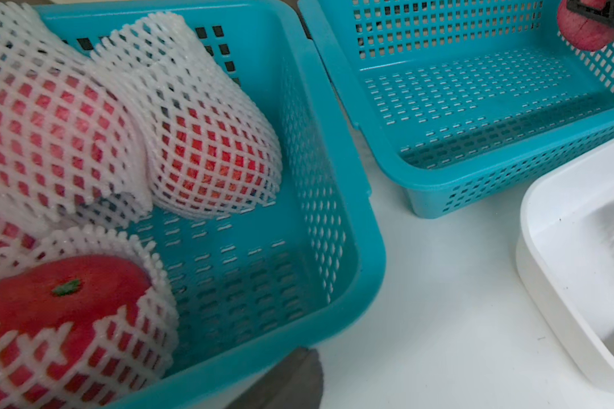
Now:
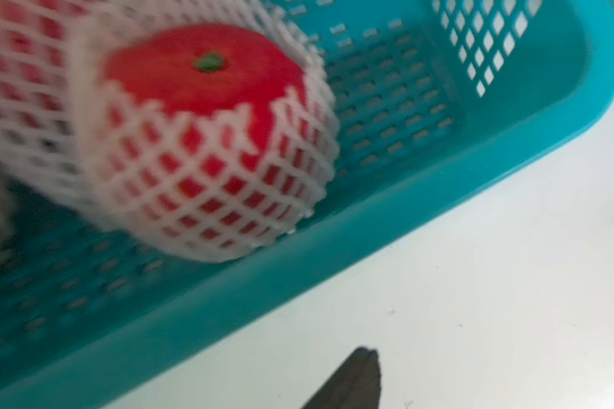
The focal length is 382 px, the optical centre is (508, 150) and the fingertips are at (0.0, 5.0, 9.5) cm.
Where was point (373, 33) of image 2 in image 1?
[257, 252]
